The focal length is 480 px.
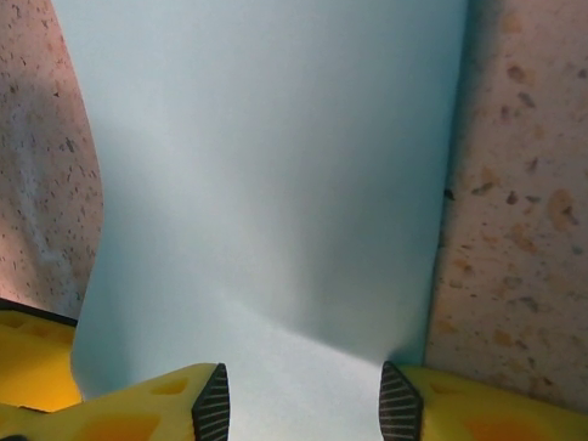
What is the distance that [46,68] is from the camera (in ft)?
0.483

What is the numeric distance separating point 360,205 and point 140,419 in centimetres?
4.9

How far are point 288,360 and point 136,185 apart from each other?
6.2 centimetres

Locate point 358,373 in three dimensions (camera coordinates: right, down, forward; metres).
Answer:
(0.013, 0.031, 0.096)

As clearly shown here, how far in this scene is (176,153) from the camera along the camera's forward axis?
4.45 inches

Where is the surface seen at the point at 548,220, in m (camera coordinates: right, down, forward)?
(0.036, 0.000, 0.067)

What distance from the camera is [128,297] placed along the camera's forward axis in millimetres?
148

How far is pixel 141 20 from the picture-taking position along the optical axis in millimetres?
109

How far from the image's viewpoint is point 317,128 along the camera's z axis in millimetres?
85

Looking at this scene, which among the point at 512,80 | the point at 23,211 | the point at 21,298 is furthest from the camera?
the point at 21,298

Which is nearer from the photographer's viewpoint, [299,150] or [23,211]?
[299,150]

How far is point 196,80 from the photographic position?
10.2cm

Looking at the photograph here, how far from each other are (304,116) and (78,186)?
10.1 cm

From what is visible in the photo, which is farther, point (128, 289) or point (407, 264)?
point (128, 289)

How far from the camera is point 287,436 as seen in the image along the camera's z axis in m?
0.116

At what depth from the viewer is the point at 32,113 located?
16.3 cm

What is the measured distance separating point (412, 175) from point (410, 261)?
15 millimetres

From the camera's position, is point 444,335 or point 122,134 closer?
point 444,335

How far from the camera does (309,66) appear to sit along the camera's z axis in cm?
8.2

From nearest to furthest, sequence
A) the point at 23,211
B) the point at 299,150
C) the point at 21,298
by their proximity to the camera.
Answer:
the point at 299,150 → the point at 23,211 → the point at 21,298

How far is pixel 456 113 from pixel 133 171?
0.291ft

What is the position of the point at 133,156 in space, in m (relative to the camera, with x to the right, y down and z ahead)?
(-0.043, -0.017, 0.126)
